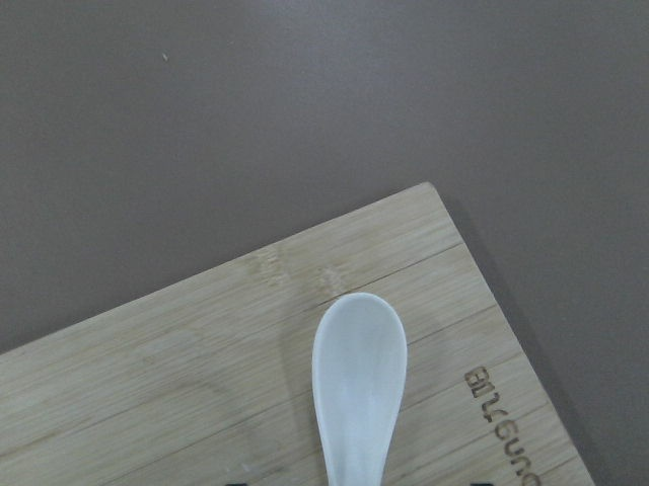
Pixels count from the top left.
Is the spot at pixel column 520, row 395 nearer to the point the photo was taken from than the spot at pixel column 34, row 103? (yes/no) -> yes
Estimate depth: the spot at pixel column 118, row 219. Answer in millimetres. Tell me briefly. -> Approximately 223 millimeters.
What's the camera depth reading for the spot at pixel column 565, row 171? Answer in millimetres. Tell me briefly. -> About 242 millimeters.
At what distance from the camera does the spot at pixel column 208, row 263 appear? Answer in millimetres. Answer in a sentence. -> I'd estimate 219 millimeters.
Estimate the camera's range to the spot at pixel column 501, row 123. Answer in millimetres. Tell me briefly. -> About 248 millimeters from the camera.
